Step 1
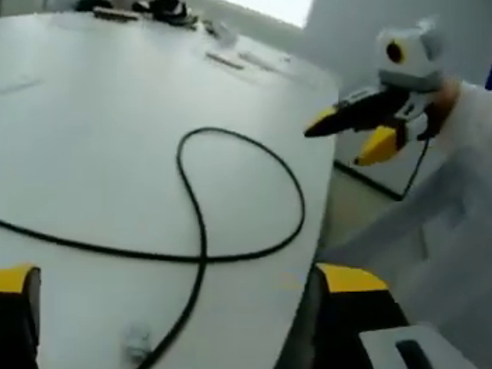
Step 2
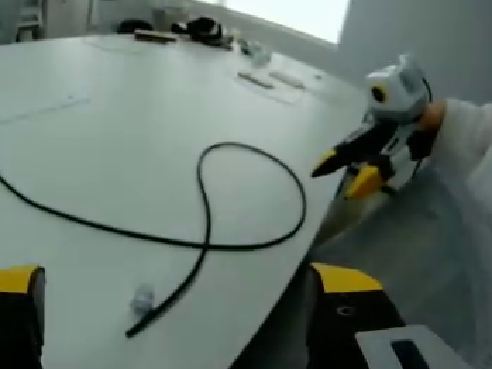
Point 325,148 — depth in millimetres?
792 millimeters
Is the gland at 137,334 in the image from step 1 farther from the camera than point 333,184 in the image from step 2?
no
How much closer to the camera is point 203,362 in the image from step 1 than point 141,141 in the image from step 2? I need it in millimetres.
317 millimeters
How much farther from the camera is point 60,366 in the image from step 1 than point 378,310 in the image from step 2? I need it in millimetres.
81 millimeters
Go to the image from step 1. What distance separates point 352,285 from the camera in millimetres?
100 millimeters
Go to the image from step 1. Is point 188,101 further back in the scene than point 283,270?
yes
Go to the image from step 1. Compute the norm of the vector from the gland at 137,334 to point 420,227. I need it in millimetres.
301 millimeters
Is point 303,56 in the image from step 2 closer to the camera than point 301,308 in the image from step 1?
no
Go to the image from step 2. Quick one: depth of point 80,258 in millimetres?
302 millimeters
